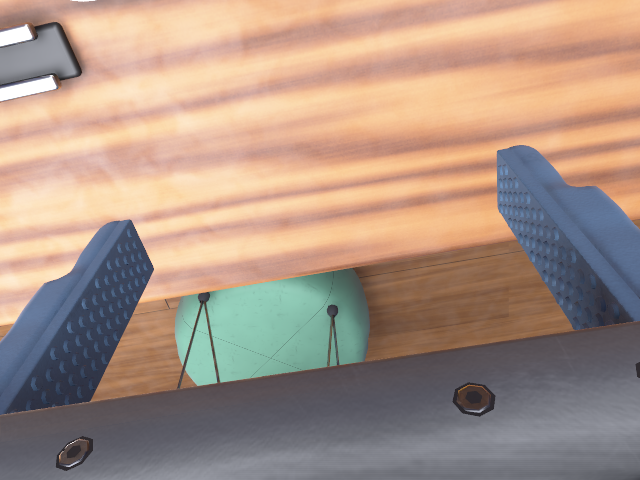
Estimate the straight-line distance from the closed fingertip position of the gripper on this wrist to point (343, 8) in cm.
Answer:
26.2

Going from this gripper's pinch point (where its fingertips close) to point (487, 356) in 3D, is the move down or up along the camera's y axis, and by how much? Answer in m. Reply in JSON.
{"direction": "down", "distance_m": 0.023}

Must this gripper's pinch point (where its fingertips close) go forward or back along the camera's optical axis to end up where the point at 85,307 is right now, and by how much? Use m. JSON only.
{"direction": "back", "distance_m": 0.031}

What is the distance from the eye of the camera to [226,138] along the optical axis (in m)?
0.41

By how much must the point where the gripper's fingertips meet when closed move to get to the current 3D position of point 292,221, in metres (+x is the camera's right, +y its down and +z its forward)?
(-0.023, -0.009, 0.302)

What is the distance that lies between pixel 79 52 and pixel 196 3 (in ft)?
0.33

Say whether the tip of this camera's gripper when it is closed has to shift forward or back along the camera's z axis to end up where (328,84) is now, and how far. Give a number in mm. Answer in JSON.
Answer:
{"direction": "forward", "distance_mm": 235}

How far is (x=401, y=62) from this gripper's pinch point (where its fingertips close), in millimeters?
268

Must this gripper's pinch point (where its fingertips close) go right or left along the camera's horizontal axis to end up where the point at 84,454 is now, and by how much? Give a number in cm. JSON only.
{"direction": "left", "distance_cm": 2.8}

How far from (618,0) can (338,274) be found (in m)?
0.97

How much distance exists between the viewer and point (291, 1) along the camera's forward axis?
35.6 centimetres

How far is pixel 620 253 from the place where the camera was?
0.09m

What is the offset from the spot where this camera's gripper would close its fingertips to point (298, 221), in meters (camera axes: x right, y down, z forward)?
(-0.018, -0.009, 0.302)

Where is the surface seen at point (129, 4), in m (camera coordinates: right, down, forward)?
(-0.138, -0.170, 0.357)

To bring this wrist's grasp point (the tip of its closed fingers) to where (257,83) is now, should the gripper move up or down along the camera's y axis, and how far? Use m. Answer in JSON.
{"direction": "up", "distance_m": 0.115}

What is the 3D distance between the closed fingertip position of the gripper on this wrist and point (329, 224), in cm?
30.4

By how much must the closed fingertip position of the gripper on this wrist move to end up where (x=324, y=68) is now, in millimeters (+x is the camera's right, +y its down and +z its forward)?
(6, -124, 229)

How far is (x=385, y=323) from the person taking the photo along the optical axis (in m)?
1.52

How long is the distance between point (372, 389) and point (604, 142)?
434mm

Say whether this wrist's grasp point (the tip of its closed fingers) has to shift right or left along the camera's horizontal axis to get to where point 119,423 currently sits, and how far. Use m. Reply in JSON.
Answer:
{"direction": "left", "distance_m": 0.025}
